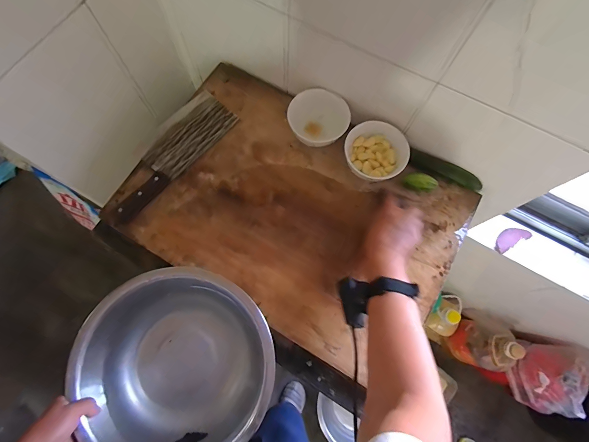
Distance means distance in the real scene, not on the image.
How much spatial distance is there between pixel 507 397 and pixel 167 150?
4.572ft

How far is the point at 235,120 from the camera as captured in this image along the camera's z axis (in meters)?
0.597

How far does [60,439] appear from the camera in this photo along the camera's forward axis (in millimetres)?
377

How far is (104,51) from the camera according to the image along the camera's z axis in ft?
1.881

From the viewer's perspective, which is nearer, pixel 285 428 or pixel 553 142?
pixel 553 142

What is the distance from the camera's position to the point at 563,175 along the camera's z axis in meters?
0.480

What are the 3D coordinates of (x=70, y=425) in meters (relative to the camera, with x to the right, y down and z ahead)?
(-0.290, 0.263, 0.389)

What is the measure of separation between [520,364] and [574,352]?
0.476ft

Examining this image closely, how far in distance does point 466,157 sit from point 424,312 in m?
0.297

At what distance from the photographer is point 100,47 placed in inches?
22.05

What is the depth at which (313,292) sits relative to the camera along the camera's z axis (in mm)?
518

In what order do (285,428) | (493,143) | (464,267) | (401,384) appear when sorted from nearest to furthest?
1. (401,384)
2. (493,143)
3. (285,428)
4. (464,267)

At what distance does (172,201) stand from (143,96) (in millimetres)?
310

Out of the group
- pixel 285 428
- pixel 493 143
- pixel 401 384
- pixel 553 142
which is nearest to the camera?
pixel 401 384

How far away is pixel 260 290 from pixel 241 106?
1.181 ft

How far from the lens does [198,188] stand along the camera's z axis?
0.567 m

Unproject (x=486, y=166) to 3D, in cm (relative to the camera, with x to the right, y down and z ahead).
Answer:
(34.6, -9.8, 56.6)

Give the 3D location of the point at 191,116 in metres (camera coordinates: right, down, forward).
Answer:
(-0.201, -0.203, 0.594)

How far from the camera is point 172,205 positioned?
56.0 cm

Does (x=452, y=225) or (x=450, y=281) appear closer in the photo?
(x=452, y=225)

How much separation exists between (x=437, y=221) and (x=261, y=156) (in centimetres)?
34.1

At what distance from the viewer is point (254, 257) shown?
53.4 cm

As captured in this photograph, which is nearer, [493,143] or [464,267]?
[493,143]
